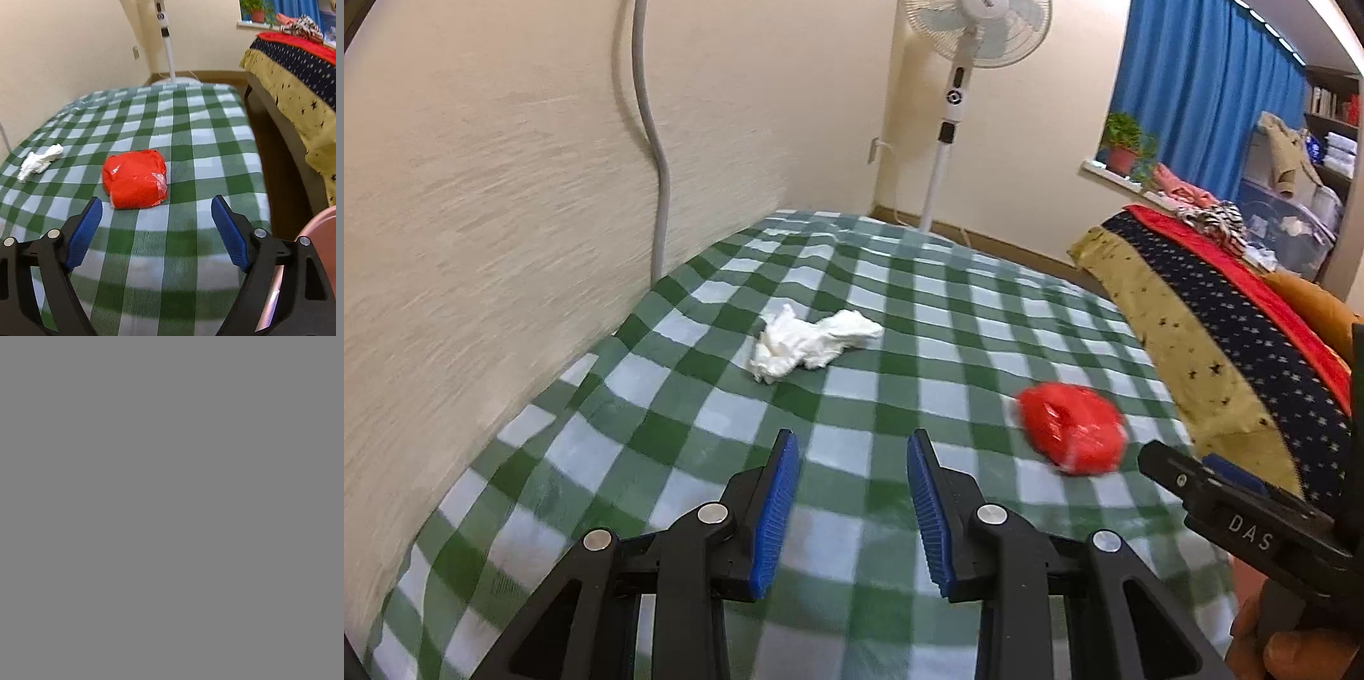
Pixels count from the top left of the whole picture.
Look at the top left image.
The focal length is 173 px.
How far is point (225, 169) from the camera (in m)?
0.18
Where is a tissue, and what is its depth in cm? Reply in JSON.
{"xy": [40, 162], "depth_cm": 24.5}
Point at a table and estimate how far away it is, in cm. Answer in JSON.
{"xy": [212, 128], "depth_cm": 23.8}
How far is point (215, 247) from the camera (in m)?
0.12
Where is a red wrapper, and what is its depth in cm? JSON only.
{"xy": [134, 181], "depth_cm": 16.9}
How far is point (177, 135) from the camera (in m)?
0.24
